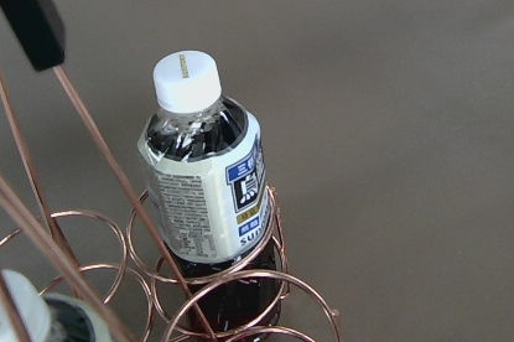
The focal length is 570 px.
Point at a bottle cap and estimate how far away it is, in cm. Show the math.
Location: (187, 86)
Opposite edges: (155, 88), (218, 76)
Apparent span = √((218 - 155)² + (88 - 76)²) = 64 px
True span ≈ 2.9 cm
Distance = focal length × true span / apparent span = 570 × 2.9 / 64 = 25.8 cm
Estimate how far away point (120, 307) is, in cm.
42.9
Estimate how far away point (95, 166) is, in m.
0.556
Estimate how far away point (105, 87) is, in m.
0.656
